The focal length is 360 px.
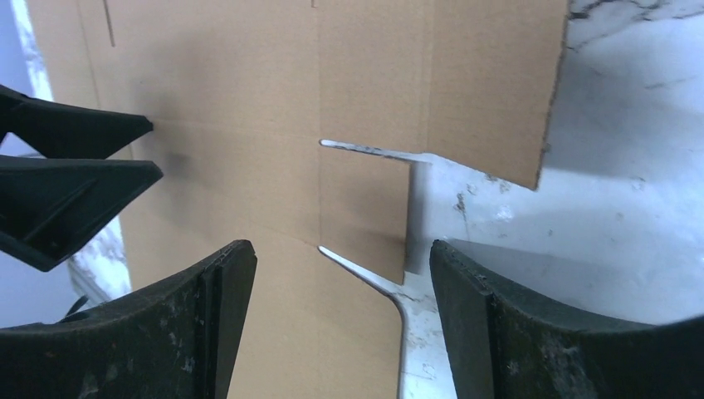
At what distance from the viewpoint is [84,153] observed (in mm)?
287

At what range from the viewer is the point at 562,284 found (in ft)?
0.405

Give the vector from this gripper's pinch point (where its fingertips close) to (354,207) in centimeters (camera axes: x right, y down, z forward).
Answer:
(0.5, -1.6, 2.8)

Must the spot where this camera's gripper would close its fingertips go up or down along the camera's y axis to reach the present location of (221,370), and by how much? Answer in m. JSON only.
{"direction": "down", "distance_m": 0.033}

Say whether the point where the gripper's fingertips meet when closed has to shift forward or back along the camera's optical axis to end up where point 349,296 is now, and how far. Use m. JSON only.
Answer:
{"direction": "forward", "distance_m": 0.044}

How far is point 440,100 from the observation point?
136mm

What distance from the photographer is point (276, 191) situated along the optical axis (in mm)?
214

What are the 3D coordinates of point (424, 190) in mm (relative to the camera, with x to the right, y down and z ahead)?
(29, -5, 151)

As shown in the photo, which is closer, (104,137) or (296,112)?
(296,112)

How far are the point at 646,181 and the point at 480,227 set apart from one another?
0.053 meters

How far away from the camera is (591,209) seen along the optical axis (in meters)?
0.113

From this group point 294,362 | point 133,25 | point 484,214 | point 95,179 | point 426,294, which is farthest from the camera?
point 133,25

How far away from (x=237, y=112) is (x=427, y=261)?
0.483 ft

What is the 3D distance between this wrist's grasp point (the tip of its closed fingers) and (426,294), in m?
0.045

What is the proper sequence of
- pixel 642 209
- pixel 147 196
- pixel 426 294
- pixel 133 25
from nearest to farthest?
pixel 642 209, pixel 426 294, pixel 133 25, pixel 147 196

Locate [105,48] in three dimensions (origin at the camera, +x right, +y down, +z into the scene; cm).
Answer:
(-23.6, -14.5, 33.7)

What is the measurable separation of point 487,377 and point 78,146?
33.0cm

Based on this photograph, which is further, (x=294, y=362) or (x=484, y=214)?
(x=294, y=362)

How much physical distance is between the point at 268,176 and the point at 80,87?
13.52 inches

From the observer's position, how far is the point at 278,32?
18.4 centimetres

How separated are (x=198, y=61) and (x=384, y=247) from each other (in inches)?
7.00

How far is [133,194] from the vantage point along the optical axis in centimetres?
23.2

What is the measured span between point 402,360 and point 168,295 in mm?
129

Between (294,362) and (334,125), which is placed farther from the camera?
(294,362)

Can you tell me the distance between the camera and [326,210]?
7.49 inches

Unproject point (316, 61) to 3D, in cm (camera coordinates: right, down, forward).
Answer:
(-1.8, -6.7, 17.2)

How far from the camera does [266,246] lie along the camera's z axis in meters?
0.233
